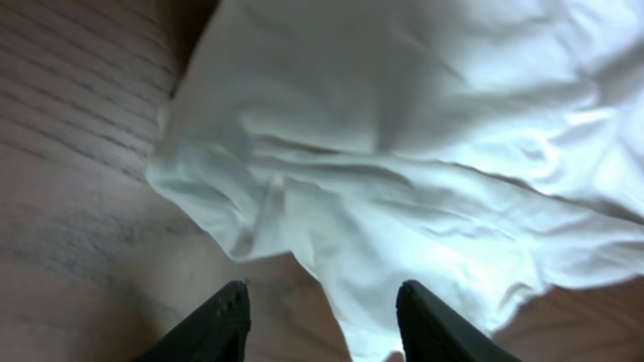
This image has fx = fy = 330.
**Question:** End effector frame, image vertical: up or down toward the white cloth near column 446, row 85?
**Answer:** up

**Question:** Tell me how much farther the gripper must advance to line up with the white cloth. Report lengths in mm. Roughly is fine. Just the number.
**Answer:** 74

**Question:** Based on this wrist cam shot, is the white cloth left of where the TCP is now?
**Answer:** No.

